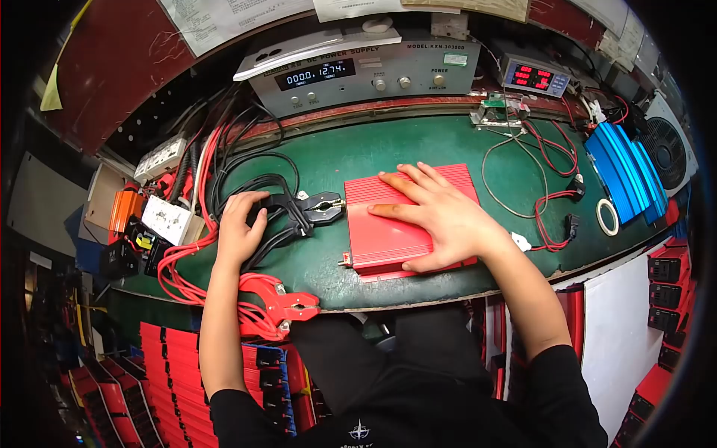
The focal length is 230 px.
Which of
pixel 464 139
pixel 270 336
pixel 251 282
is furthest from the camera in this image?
pixel 464 139

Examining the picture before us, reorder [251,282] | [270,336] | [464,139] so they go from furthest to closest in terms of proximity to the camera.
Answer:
[464,139]
[251,282]
[270,336]

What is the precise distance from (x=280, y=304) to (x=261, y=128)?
14.59 inches

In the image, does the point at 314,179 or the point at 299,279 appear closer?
the point at 299,279

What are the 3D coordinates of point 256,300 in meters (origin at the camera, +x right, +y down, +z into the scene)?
(-0.181, 0.134, 0.382)

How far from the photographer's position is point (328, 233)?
0.41m

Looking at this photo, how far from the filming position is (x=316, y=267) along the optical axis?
1.302 feet

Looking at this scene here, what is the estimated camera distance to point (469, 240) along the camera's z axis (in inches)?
10.16

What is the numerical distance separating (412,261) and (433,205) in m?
0.08

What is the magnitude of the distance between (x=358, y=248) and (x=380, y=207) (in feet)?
0.21

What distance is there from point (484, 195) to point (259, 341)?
809 mm

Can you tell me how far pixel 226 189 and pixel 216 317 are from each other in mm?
310

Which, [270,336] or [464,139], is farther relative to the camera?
[464,139]

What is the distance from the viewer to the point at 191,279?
406 millimetres

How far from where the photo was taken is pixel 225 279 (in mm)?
329

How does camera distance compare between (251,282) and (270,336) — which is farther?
(251,282)

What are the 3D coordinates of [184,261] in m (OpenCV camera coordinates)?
(-0.398, 0.079, 0.428)

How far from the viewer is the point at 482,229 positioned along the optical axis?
0.833ft

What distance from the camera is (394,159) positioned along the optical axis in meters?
0.43

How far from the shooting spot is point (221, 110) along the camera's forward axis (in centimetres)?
51.1

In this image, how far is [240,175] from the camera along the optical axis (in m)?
0.49

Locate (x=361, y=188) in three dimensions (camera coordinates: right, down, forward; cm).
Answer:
(1.1, -6.0, 34.9)

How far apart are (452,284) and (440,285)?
0.02m
